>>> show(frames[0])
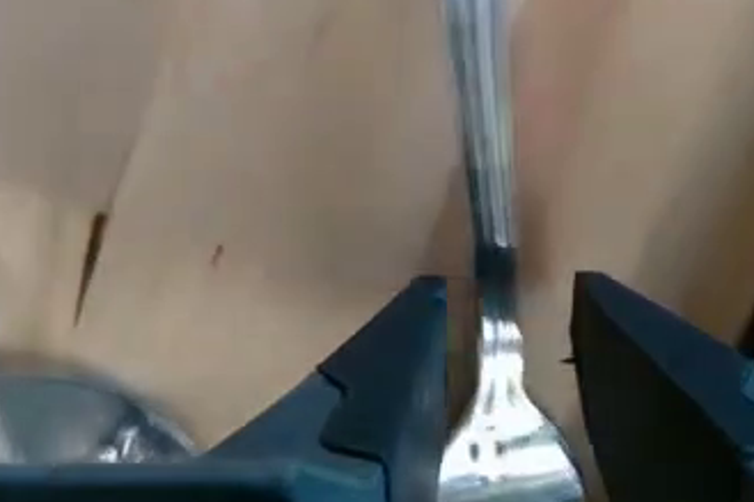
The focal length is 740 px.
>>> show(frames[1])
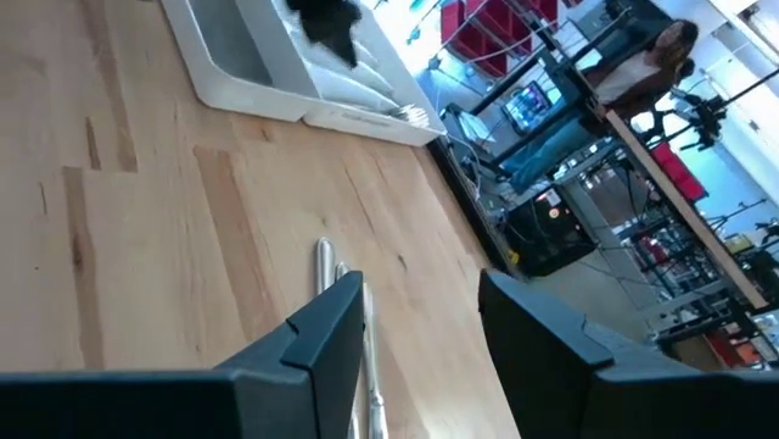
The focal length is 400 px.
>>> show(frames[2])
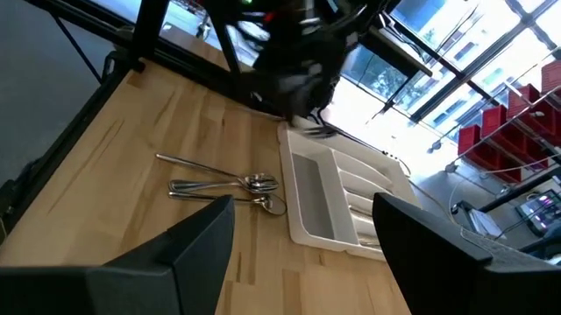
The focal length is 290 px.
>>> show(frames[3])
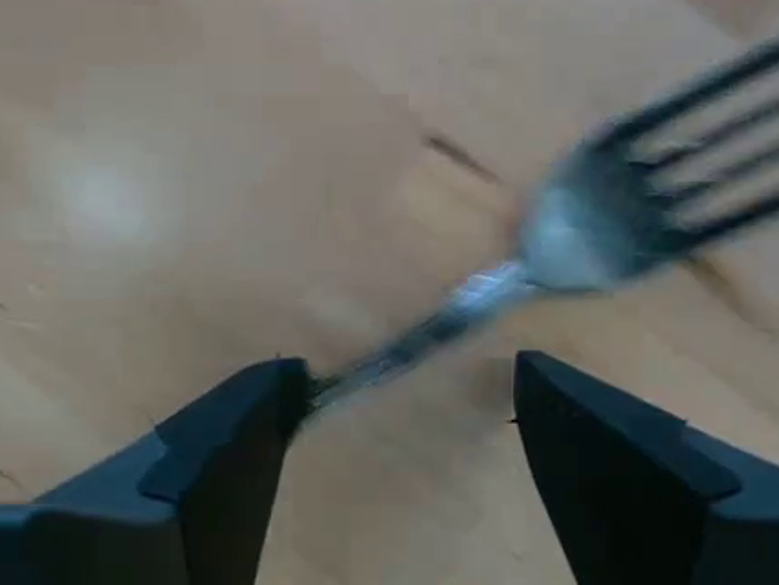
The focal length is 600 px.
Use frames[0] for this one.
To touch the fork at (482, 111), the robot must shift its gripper 0.5 cm to the left, 2.9 cm up and 0.4 cm forward.
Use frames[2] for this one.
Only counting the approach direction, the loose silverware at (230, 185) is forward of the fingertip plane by 32.8 cm.
